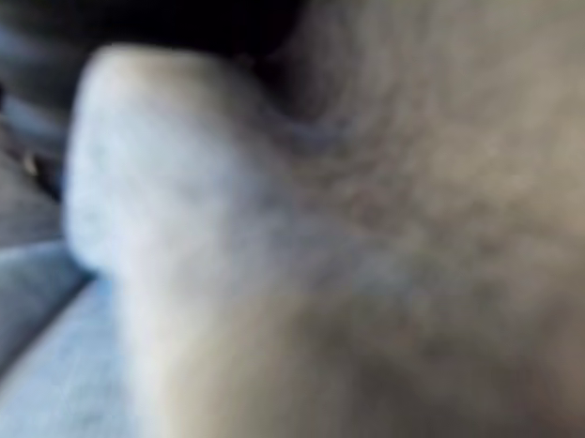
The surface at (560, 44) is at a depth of 4.4 cm.
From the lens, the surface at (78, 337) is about 6.0 cm away.
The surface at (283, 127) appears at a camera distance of 6.2 cm.
